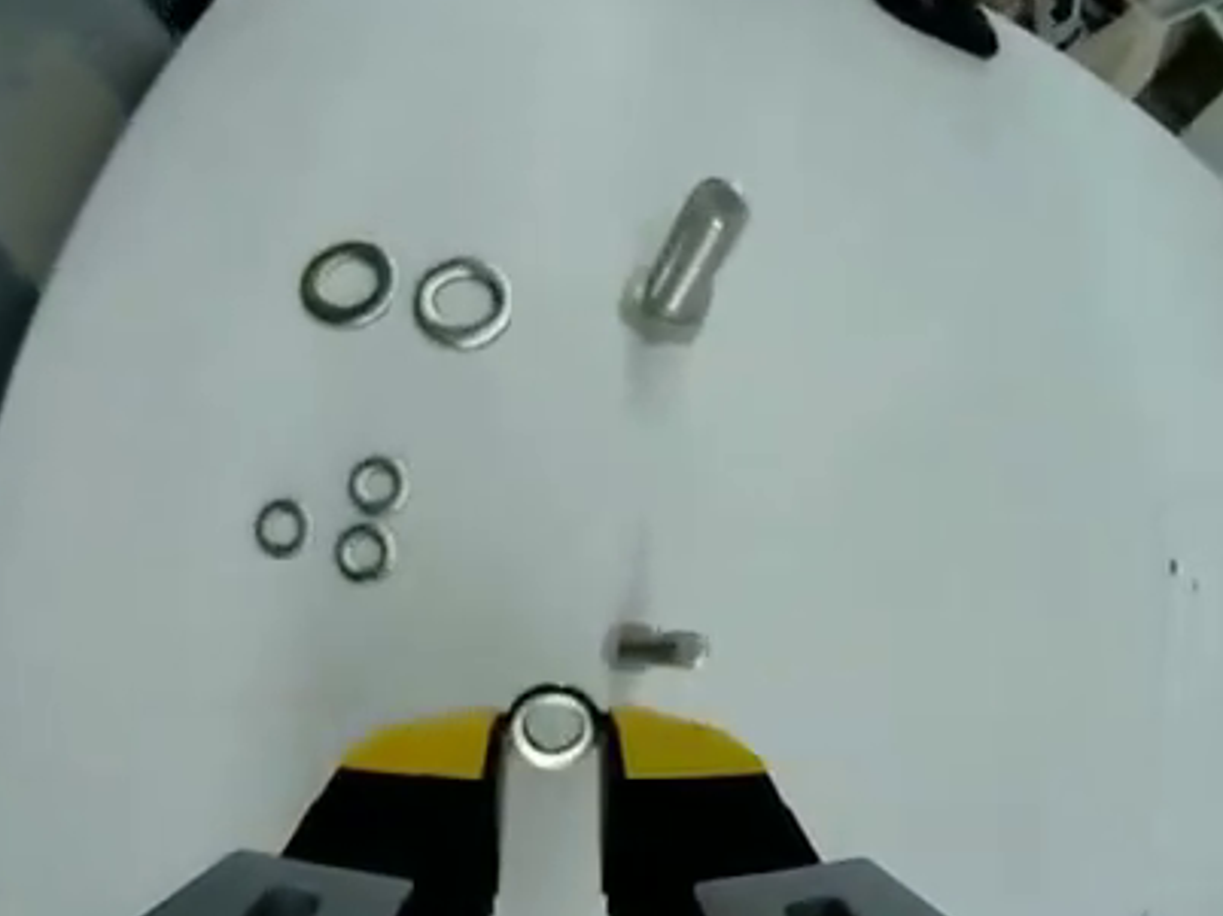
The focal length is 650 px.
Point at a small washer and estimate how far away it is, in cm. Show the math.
Location: (460, 336)
Edge pixels: (415, 302), (509, 302)
Size in the image = 509 - 415 = 94 px
Actual size ≈ 3.4 cm
Depth = focal length · actual size / size in the image = 650 · 3.4 / 94 = 23.5 cm
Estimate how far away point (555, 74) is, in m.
0.27
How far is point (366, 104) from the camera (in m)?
0.26
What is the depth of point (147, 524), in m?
0.19
